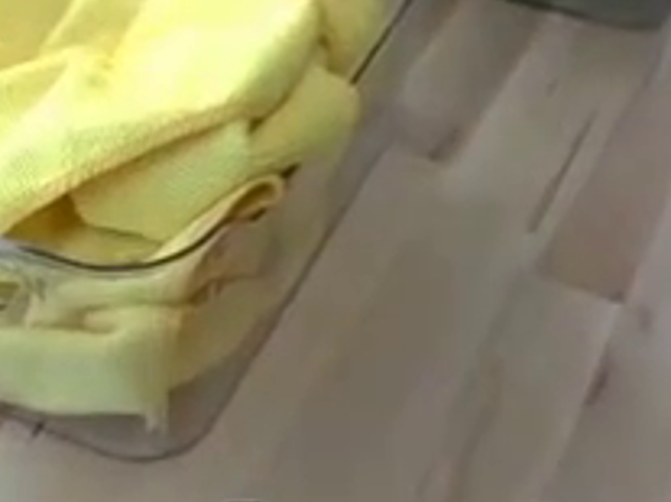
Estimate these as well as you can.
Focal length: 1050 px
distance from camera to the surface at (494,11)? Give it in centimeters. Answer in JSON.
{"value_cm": 56.7}

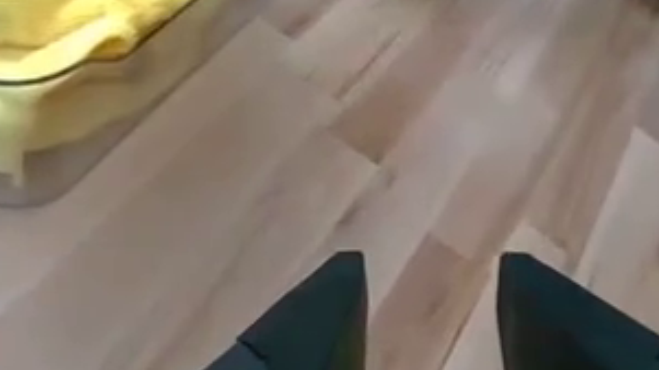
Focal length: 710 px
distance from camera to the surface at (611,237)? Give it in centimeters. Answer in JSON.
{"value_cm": 44.4}

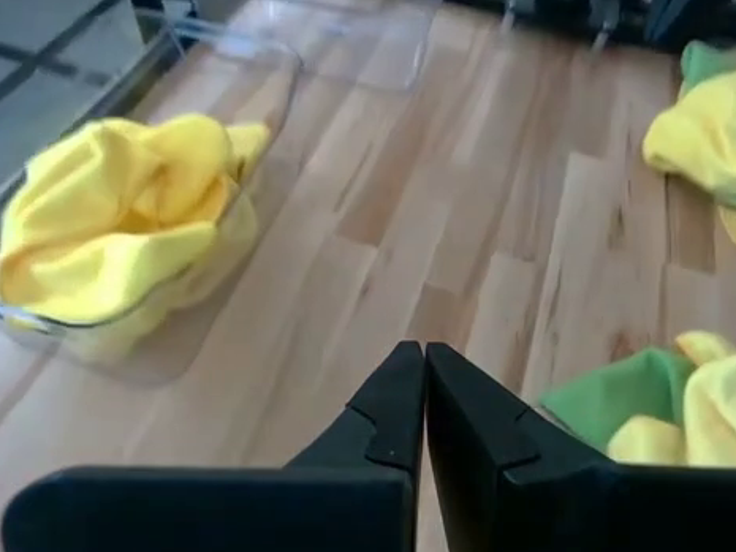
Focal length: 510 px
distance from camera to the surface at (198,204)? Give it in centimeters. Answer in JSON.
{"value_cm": 35.2}

